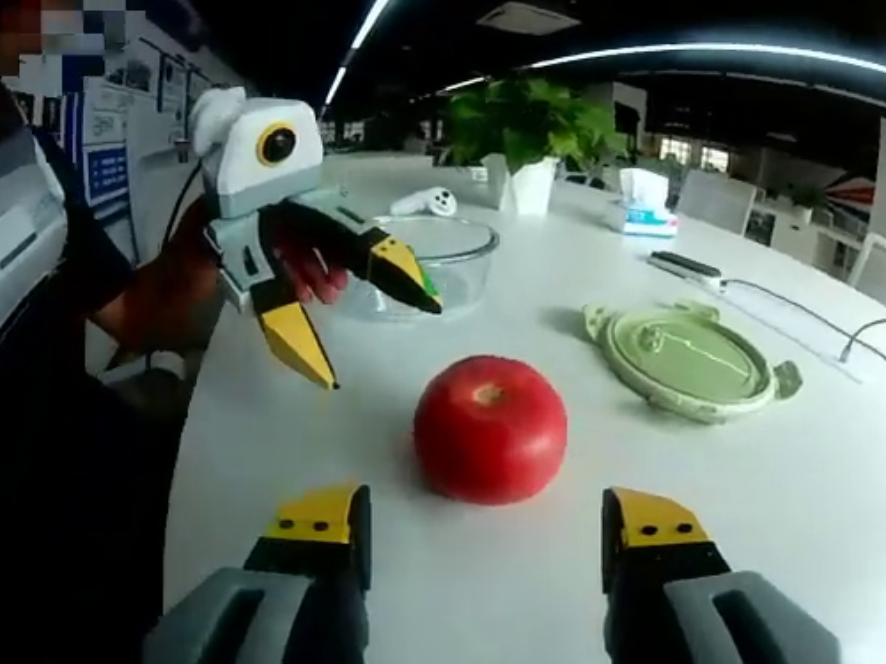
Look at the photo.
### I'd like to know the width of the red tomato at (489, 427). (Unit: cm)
approximately 6.6 cm

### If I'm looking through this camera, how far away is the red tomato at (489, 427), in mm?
approximately 144 mm

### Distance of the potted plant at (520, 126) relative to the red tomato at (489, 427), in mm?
approximately 656 mm

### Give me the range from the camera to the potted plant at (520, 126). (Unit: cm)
approximately 65.3 cm

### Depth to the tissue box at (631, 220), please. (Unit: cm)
approximately 68.2 cm

